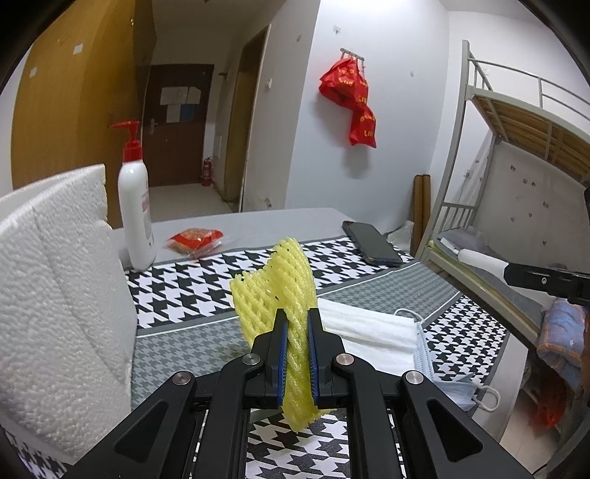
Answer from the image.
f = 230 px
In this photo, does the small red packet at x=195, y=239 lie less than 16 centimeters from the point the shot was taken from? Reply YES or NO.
NO.
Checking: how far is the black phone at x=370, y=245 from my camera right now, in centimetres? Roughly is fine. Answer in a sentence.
The depth of the black phone at x=370, y=245 is 41 centimeters.
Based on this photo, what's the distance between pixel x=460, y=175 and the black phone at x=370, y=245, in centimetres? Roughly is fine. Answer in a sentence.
Measured point to point, pixel x=460, y=175 and the black phone at x=370, y=245 are 208 centimeters apart.
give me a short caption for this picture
a gripper holds up a yellow mesh cloth over a table in a room with a bunk bed.
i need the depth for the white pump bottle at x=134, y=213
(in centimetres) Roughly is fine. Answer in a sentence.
In this image, the depth of the white pump bottle at x=134, y=213 is roughly 23 centimeters.
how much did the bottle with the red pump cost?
can't tell the price from a photo
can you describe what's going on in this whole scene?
a black gripper is at a table covered with a black and white houndstooth cloth, with a yellow mesh cloth between its fingers. a pump bottle, a red packet, a phone and what looks like a face mask are around it. behind the table there's a metal bunk bed, red bags hanging on a white wall and a dark door down a hallway.
